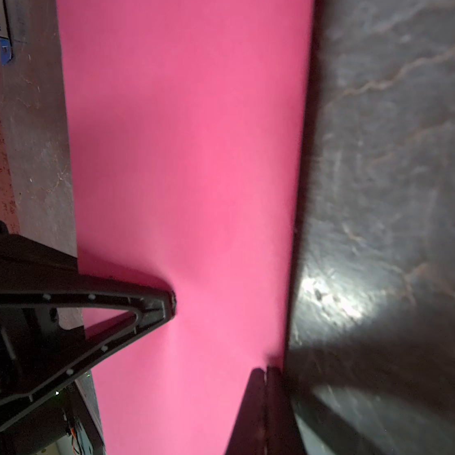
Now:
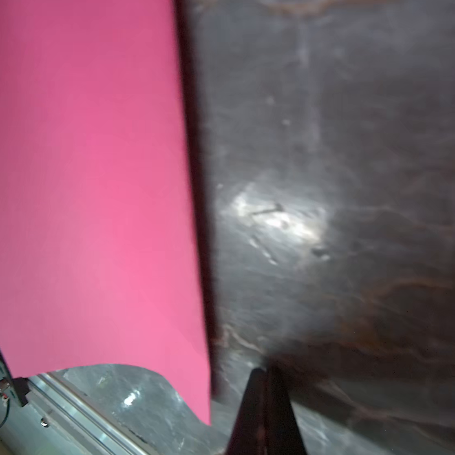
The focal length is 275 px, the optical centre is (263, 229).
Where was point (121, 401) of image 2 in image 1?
out of view
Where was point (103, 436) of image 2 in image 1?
out of view
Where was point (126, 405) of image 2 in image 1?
out of view
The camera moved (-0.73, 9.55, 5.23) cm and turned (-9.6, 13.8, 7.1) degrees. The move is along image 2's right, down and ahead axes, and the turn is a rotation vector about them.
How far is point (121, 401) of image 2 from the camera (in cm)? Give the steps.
In image 1: out of view, so can't triangulate
Depth by eye ~ 16.8 cm
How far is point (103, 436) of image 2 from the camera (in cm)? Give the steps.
In image 1: out of view, so can't triangulate
Depth by eye ~ 21.2 cm
